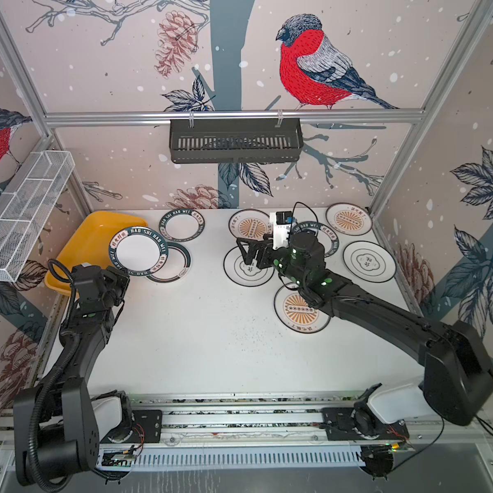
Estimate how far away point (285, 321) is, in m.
0.912
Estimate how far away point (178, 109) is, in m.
0.953
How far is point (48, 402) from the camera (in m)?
0.439
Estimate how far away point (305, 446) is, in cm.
72.3
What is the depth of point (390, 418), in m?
0.612
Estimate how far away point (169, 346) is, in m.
0.887
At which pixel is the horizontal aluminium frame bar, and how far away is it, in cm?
(53, 118), 94.2 cm
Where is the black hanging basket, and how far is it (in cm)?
(238, 140), 107.0 cm
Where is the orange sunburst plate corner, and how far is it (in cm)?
(347, 219), 118.9 cm
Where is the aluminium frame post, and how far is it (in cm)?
(23, 75), 82.7 cm
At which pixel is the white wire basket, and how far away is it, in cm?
(5, 251), 71.6 cm
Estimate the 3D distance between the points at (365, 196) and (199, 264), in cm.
72.9
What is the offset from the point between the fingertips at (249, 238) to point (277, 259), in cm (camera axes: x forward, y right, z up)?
-10.3, 5.2, -5.1
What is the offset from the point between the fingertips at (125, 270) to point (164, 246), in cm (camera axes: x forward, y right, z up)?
7.7, 10.1, 6.8
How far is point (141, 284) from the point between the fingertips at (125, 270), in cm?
15.1
